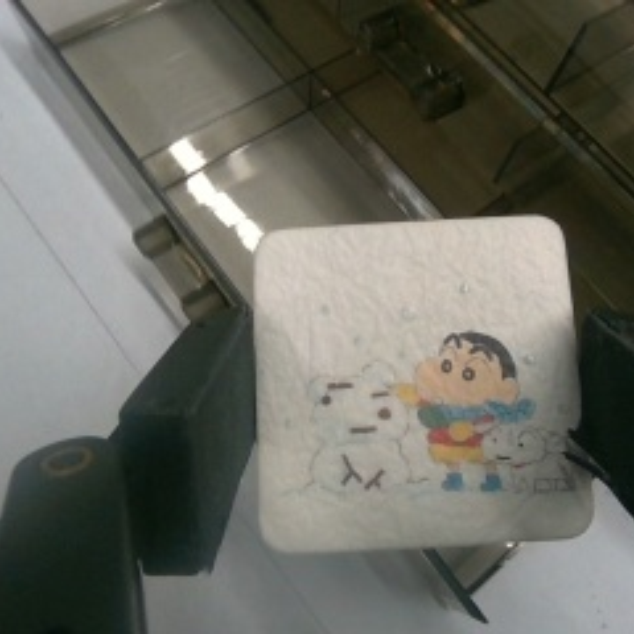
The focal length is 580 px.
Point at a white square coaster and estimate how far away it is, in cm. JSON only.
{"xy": [416, 347], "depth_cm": 8.7}
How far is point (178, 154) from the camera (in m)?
0.188
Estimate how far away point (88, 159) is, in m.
0.186
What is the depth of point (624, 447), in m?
0.080
